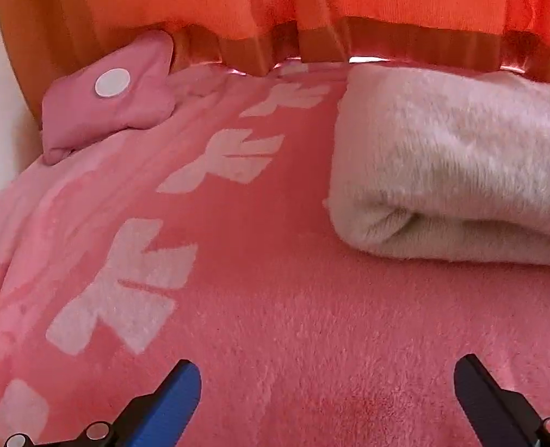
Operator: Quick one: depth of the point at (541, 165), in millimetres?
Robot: 123
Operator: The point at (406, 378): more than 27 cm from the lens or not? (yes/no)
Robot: no
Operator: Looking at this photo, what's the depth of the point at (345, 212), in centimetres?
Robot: 16.0
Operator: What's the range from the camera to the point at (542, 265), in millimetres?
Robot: 141
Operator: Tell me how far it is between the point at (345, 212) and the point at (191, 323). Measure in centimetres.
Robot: 9.4
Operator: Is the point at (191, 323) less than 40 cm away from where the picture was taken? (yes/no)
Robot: yes
